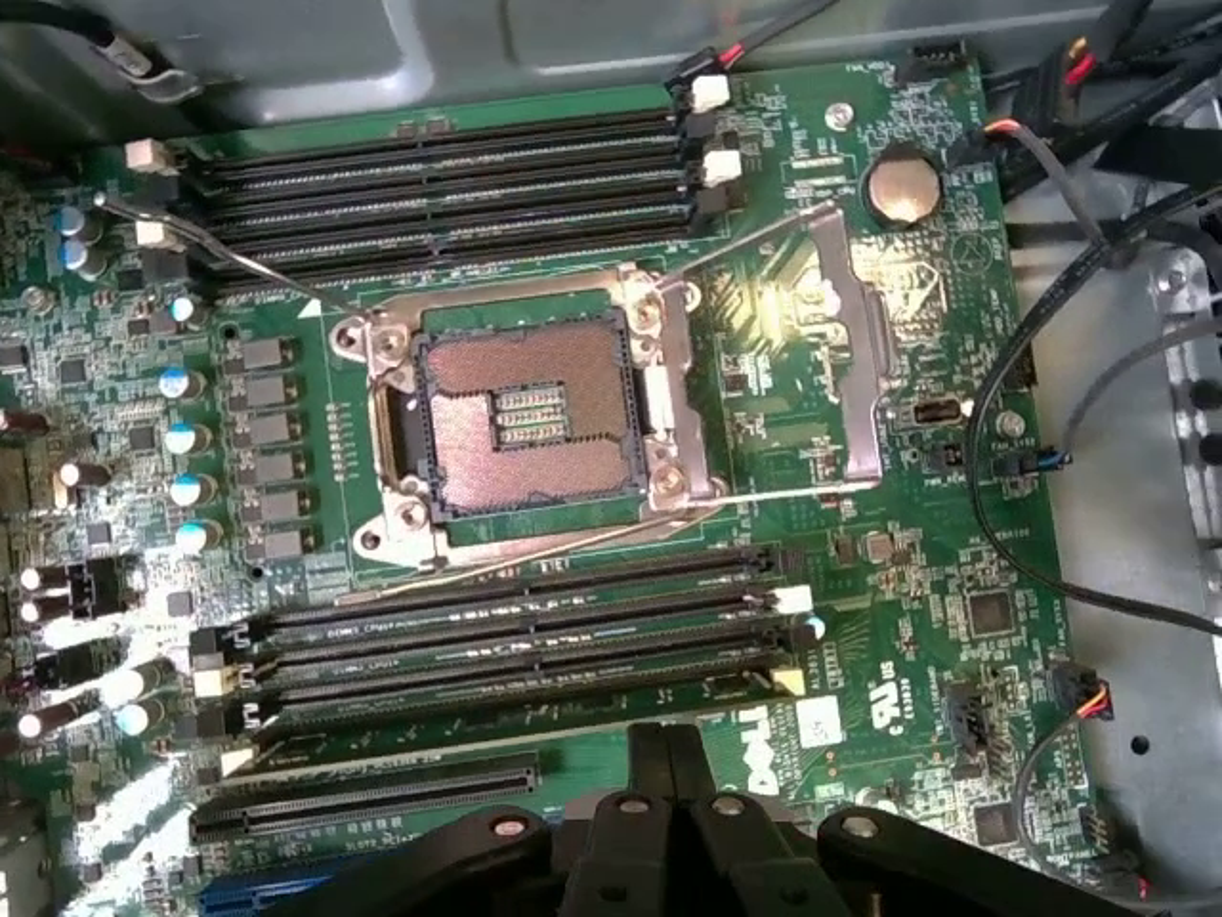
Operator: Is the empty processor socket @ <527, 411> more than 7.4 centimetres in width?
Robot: No
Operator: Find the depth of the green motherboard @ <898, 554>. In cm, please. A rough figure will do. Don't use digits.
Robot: Twenty-one centimetres
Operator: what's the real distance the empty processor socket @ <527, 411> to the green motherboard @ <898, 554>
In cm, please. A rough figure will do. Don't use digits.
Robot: Eleven centimetres
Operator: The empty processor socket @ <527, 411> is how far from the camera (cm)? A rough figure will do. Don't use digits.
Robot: Twenty-one centimetres
